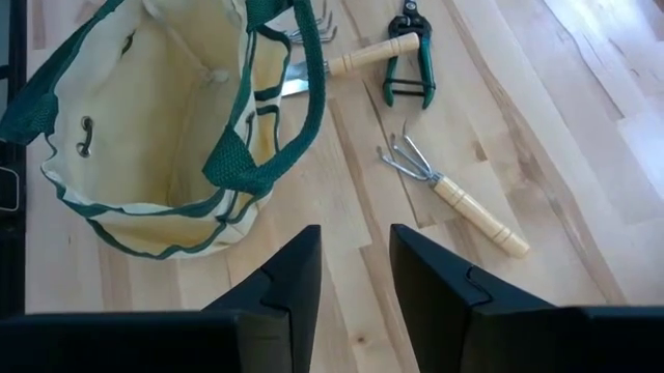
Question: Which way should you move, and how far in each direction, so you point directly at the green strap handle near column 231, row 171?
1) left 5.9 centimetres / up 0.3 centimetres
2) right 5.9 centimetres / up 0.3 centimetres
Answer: 1

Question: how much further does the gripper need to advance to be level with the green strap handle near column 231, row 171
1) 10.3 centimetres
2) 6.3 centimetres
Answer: 2

